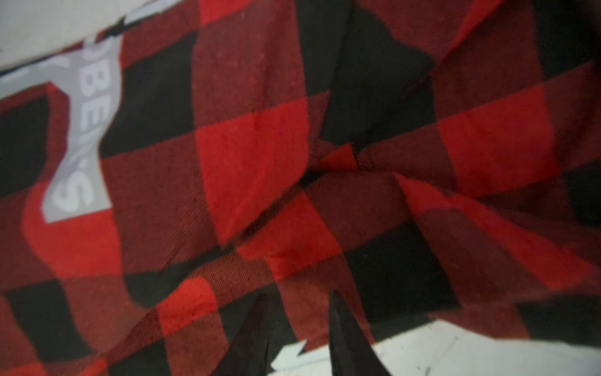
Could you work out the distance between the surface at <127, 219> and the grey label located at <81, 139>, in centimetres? 4.4
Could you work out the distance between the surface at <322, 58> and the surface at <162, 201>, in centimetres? 8.1
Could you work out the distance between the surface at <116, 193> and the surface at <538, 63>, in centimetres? 17.7
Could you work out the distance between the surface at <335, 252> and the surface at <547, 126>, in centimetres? 10.0
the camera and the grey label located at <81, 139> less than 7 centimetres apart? No.
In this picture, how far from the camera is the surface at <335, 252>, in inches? 4.1
